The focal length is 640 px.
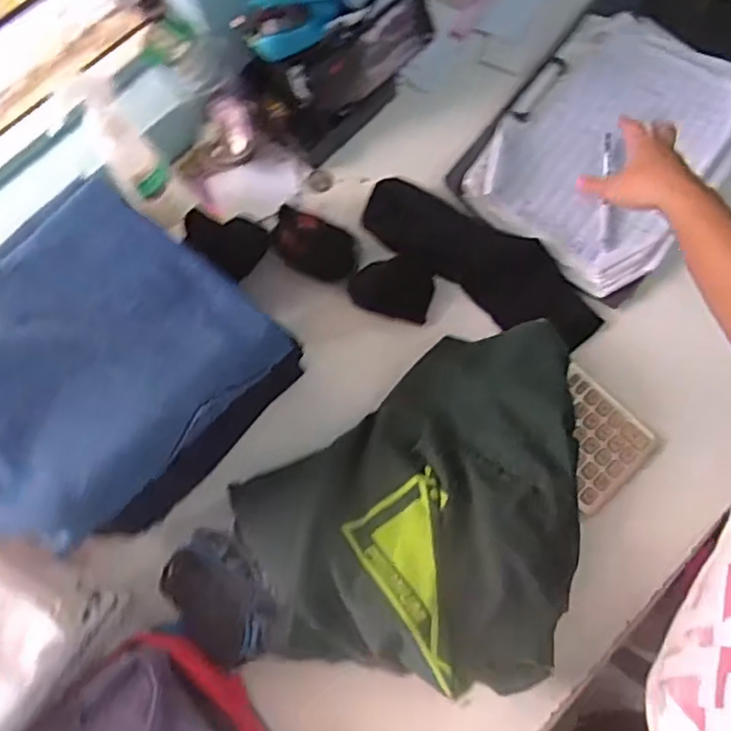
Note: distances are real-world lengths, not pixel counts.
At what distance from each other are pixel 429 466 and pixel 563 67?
19.39 inches

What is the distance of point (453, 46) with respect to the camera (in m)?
0.771

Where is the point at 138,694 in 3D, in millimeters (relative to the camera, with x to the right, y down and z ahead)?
(-188, 272, 545)

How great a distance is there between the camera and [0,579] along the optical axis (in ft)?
1.733

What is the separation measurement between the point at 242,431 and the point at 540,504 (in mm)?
299

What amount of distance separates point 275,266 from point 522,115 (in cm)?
33.3

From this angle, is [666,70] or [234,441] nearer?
[234,441]

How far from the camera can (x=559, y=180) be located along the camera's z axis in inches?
27.90

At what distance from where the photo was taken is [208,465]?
65.8 centimetres

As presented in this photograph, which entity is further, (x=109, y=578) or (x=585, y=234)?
(x=585, y=234)

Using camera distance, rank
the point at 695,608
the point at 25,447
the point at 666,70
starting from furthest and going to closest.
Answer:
the point at 666,70
the point at 25,447
the point at 695,608

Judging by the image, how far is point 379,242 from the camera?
0.691m

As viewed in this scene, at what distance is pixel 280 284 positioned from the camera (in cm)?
66.5

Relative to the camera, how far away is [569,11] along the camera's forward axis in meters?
0.784

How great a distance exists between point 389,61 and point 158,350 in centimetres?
42.4

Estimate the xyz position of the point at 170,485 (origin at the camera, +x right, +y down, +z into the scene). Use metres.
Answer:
(-0.194, 0.119, 0.650)

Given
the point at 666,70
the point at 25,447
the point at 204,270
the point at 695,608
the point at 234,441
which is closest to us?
the point at 695,608

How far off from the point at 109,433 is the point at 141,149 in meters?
0.272

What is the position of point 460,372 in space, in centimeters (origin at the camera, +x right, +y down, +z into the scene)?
(9.4, 0.6, 63.2)

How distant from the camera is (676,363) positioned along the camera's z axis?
0.652 metres

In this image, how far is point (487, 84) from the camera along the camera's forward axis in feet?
2.574

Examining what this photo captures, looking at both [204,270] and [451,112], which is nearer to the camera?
[204,270]

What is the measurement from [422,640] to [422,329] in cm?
30.4
